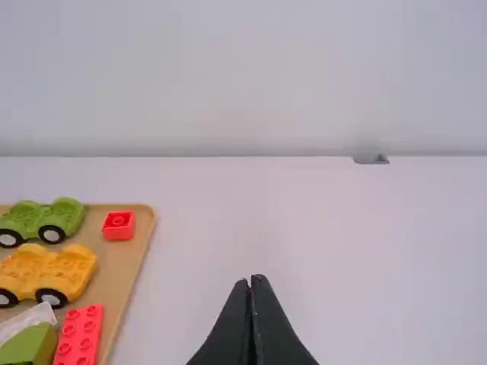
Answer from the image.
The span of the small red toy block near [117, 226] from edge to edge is 1.5in.
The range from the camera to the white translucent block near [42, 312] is 10.6in.
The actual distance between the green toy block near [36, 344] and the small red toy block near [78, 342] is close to 1.2in.
